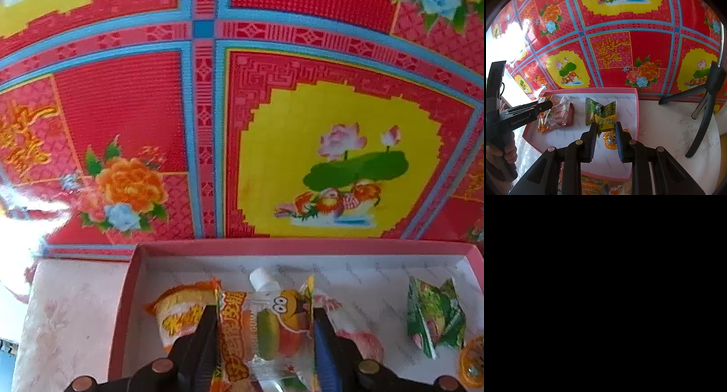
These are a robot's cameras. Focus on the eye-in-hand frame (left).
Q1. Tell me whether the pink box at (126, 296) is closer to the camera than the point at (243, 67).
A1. no

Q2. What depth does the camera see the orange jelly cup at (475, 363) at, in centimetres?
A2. about 11.2 centimetres

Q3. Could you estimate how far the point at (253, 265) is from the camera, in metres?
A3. about 0.183 metres

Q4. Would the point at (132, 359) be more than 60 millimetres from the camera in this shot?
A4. yes

